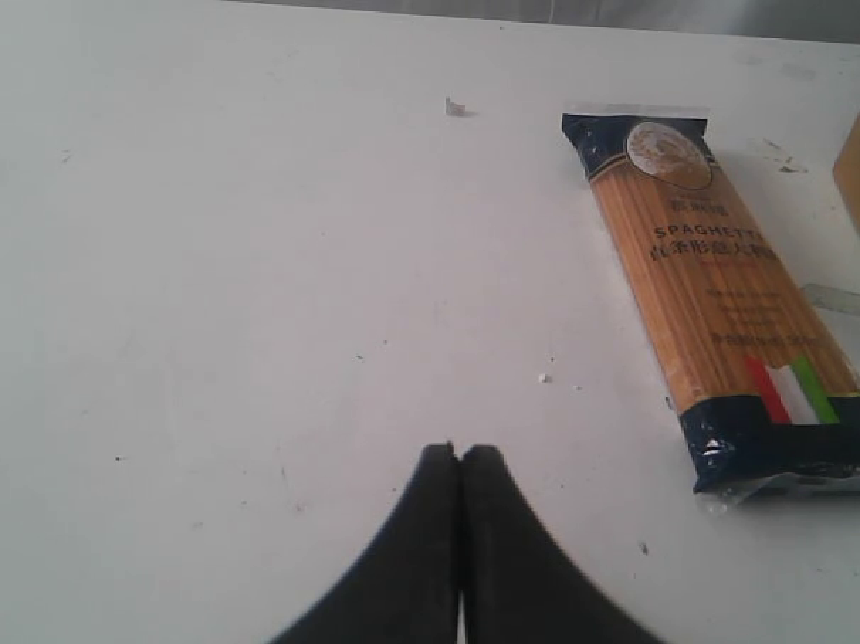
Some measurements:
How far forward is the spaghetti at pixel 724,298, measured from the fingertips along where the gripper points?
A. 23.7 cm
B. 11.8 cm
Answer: A
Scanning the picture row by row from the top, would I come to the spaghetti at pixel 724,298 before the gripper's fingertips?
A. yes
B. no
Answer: A
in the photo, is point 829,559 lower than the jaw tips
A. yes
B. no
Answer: A
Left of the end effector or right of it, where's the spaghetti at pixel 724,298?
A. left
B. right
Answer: B
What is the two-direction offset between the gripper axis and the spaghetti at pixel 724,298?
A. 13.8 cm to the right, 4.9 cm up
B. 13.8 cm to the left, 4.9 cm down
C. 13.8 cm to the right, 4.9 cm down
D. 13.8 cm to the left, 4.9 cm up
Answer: C
